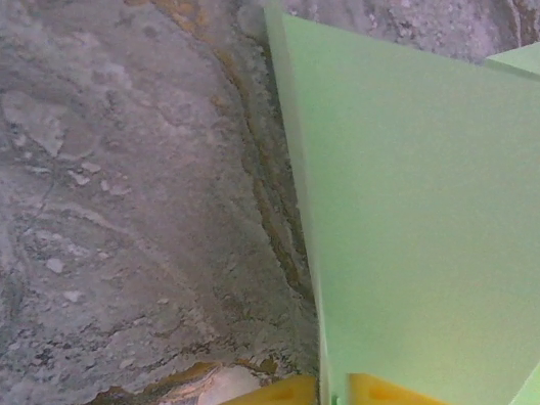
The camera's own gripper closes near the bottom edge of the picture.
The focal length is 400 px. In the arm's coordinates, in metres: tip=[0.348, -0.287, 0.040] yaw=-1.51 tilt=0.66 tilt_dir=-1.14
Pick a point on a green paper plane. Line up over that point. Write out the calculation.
Green paper plane: at (452, 225)
Where the gripper would land: (282, 358)
Gap right in the image ≈ 0.051 m
Gap up in the image ≈ 0.034 m
Image right, in the arm's axes = (cos(yaw), sin(yaw)) = (cos(-1.51), sin(-1.51)) = (0.061, -0.998)
Image up, in the arm's axes = (-sin(yaw), cos(yaw)) = (0.998, 0.061)
Move = gap right * image right + gap up * image up = 0.051 * (0.061, -0.998) + 0.034 * (0.998, 0.061) = (0.037, -0.049) m
Target = tip + move = (0.348, -0.287) + (0.037, -0.049) = (0.385, -0.336) m
Distance to move = sqrt(0.037^2 + (-0.049)^2) = 0.061 m
Lined up already (within 0.02 m)? 0.061 >= 0.02, so no
